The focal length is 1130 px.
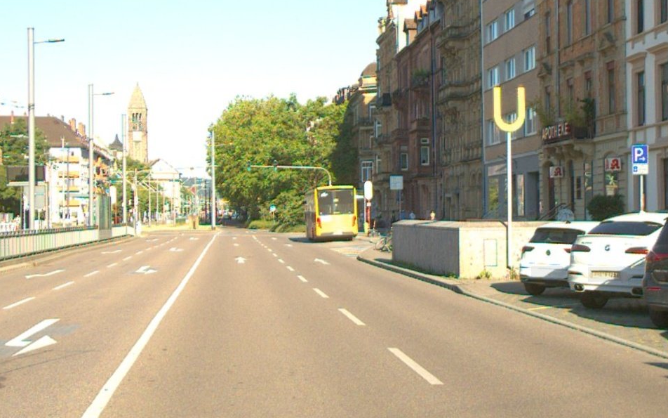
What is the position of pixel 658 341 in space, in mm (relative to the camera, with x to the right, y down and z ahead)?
(4086, 1584, 14292)

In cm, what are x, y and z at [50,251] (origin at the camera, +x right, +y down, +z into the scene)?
(-1232, 173, 4937)

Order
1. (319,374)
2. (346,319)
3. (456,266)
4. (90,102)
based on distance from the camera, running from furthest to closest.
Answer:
1. (90,102)
2. (456,266)
3. (346,319)
4. (319,374)

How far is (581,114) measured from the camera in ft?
169

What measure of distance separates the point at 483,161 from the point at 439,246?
4432 centimetres

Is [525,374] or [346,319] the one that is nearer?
[525,374]

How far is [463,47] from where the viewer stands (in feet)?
260

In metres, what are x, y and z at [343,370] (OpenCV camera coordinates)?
(0.09, 1.55, 11.47)

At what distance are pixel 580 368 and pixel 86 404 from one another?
517 centimetres

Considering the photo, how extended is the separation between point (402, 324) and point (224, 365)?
16.9 feet

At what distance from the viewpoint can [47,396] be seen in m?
9.88

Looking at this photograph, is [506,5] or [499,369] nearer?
[499,369]

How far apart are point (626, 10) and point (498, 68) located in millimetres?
22601

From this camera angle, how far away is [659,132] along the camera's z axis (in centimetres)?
4422

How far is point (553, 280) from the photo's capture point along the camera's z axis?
73.5 ft

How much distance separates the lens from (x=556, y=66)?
5622 cm

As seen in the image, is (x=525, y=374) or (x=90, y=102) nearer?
(x=525, y=374)

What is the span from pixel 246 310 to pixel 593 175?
3580 centimetres

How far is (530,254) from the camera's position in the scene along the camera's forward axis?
22.8 meters

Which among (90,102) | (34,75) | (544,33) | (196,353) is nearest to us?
(196,353)

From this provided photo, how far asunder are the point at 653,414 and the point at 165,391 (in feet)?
13.4

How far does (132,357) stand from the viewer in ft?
40.4

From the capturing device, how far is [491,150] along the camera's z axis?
71.8 metres
